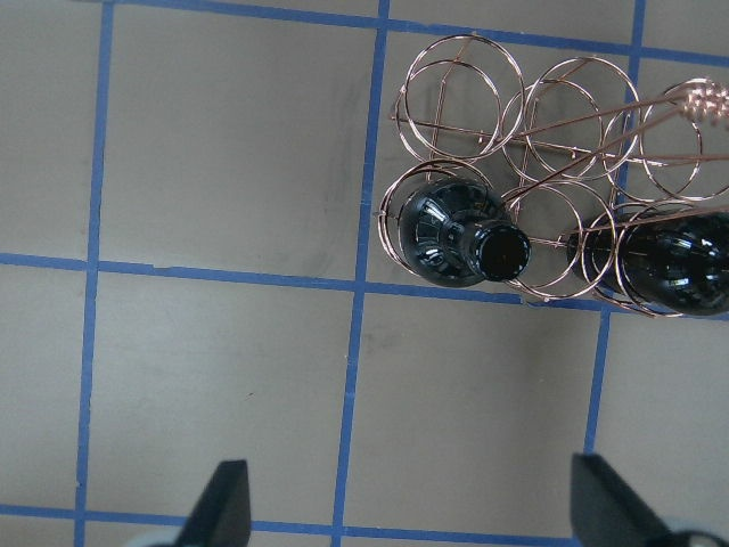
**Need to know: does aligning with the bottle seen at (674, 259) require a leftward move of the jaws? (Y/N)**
N.

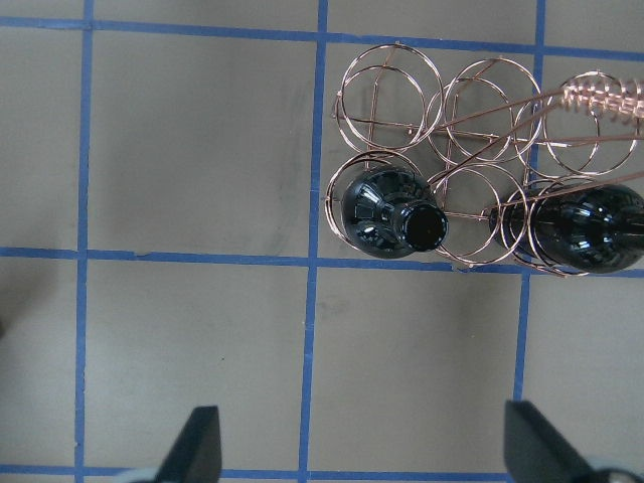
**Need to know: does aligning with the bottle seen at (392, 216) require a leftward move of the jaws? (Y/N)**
N.

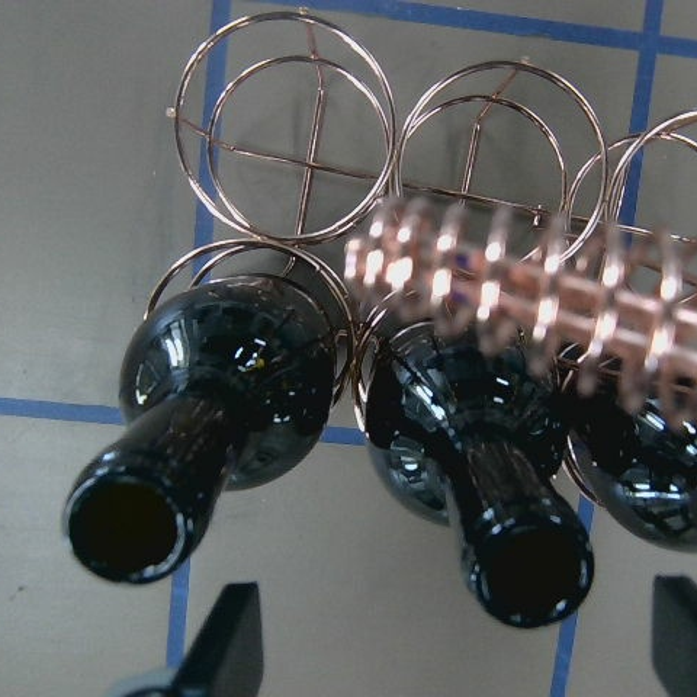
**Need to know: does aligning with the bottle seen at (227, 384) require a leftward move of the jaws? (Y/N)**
Y.

